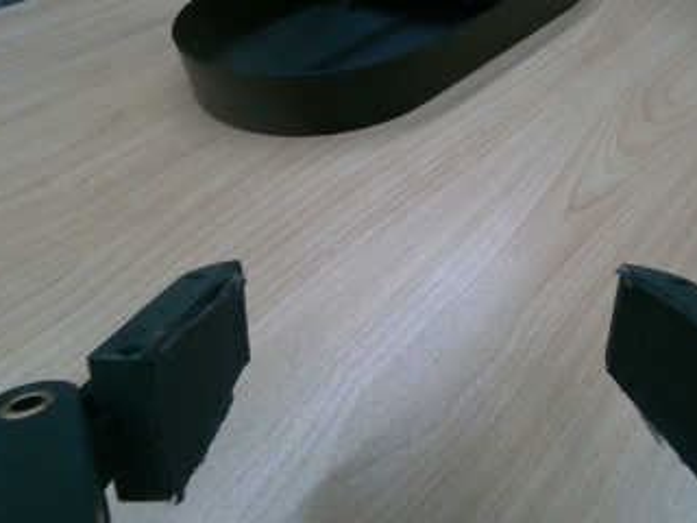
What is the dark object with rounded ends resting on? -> It is resting on the light tabletop with a wood grain.
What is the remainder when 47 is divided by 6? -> The remainder is 5.
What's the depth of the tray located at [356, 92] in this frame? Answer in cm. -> Looks like 21.2 cm.
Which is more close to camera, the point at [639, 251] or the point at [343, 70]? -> That's the point at [639, 251].
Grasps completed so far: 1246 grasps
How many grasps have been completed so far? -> 1246 grasps have been completed so far.
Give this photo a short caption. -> Open gripper facing a dark tray
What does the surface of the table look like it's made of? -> It looks like pale wood or a wood-effect laminate.
